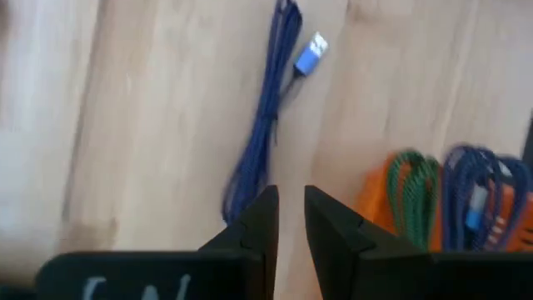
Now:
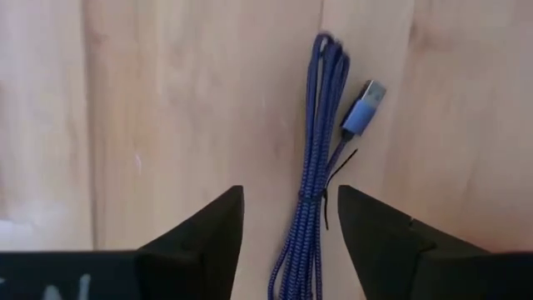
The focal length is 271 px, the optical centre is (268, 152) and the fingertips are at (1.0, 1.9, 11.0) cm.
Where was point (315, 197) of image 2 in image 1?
[267, 116]
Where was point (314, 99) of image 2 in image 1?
[275, 43]
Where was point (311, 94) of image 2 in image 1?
[272, 38]
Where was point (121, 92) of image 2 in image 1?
[125, 25]
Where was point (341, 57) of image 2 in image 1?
[296, 13]
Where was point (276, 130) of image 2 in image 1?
[243, 68]
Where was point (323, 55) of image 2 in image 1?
[283, 11]
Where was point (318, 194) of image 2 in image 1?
[271, 114]
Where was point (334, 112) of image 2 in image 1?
[288, 54]
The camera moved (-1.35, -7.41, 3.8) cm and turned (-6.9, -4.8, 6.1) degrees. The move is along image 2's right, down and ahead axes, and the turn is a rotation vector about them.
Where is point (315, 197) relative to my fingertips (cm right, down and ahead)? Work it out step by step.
Same point in image 1: (267, 116)
Lens distortion: small
With the camera's turn undone = (267, 116) rotated by (6.9, 4.8, -6.1) degrees = (284, 81)
Disparity in y = 81 - 197 = -116 px
Pixels from centre = 81 - 152 = -71 px
Depth = (focal length × move down - pixels from centre × move ahead) / disparity = (271 × (-7.41) - (-71) × 3.8) / (-116) = (-2008.11 - (-269.8)) / (-116) = -1738.31 / (-116) = 15.0 cm
Right of the camera = (x - centre x) × depth / focal length = (315 - 268) × 15.0 / 271 = 2.6 cm
Down from the camera = (y - centre y) × depth / focal length = (197 - 152) × 15.0 / 271 = 2.5 cm
Offset = (right, down, depth) - fingertips = (2.6, 2.5, 15.0) - (1.0, 1.9, 11.0) = (1.6, 0.6, 4.0) cm
Would the fingertips close on that exact spot? no
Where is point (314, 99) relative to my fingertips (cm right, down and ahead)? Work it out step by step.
Same point in image 1: (275, 43)
Lens distortion: small
With the camera's turn undone = (275, 43) rotated by (6.9, 4.8, -6.1) degrees = (285, 1)
Disparity in y = 1 - 99 = -98 px
Pixels from centre = 1 - 152 = -151 px
Depth = (focal length × move down - pixels from centre × move ahead) / disparity = (271 × (-7.41) - (-151) × 3.8) / (-98) = (-2008.11 - (-573.8)) / (-98) = -1434.31 / (-98) = 14.6 cm
Right of the camera = (x - centre x) × depth / focal length = (314 - 268) × 14.6 / 271 = 2.5 cm
Down from the camera = (y - centre y) × depth / focal length = (99 - 152) × 14.6 / 271 = -2.9 cm
Offset = (right, down, depth) - fingertips = (2.5, -2.9, 14.6) - (1.0, 1.9, 11.0) = (1.5, -4.8, 3.6) cm
Would the fingertips close on that exact spot? no
